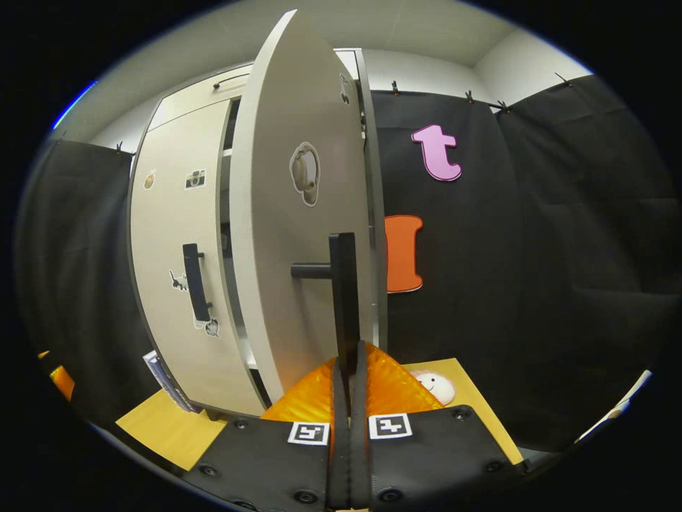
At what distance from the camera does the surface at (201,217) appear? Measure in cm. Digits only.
27.4
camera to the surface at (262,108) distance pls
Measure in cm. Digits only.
9.8
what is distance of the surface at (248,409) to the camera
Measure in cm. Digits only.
32.2
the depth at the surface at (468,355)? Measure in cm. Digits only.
78.1
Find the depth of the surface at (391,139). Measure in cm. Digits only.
74.9
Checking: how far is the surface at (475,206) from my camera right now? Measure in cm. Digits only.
74.8
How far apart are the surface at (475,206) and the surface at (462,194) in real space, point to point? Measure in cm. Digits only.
7.6
